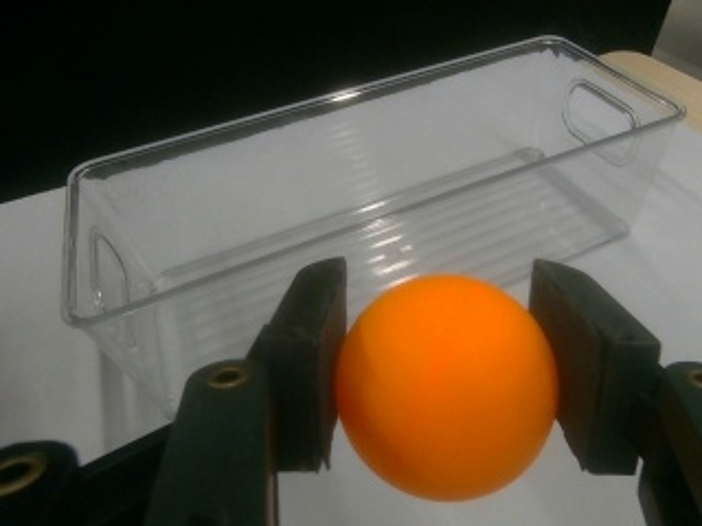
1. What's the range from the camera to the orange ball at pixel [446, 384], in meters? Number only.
0.064
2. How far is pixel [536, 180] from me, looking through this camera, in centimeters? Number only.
18.8
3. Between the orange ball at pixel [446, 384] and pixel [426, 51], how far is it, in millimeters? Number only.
1119
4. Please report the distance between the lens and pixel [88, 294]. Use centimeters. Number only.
18.0
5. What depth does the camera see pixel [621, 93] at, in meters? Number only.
0.225
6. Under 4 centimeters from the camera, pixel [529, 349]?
no
